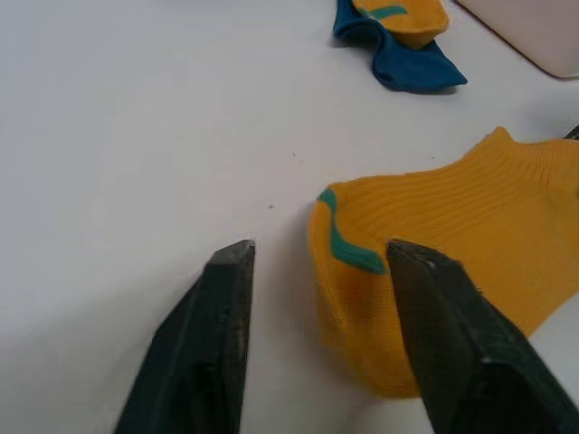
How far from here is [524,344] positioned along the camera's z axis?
6.0cm

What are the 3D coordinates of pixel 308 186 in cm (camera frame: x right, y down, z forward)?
(0.8, -1.1, 13.4)

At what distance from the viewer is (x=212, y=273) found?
73 mm

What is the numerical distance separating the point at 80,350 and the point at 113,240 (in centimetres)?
3.0

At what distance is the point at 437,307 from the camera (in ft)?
0.223

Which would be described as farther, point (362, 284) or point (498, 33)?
point (498, 33)

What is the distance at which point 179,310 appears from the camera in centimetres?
6.7

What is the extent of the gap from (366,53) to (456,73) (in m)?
0.061

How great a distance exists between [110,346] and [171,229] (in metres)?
0.036

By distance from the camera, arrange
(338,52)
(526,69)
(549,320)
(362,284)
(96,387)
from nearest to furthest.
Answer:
(96,387) < (362,284) < (549,320) < (338,52) < (526,69)

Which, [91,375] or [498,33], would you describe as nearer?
[91,375]

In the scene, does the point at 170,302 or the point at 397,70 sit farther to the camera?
the point at 397,70

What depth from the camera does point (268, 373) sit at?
0.090 metres

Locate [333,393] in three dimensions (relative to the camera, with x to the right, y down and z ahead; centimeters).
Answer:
(1.2, 4.6, 9.2)

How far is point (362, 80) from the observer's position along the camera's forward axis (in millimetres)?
200

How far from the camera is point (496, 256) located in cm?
13.6

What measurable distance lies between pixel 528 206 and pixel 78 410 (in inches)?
7.21

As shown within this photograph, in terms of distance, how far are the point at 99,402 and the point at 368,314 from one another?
69mm

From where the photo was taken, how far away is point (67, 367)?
80 mm

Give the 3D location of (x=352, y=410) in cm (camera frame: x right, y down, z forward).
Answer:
(1.6, 5.0, 9.0)

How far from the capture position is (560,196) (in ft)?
0.581

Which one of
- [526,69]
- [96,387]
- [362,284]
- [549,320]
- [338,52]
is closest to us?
[96,387]

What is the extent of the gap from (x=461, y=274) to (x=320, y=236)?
0.043 m
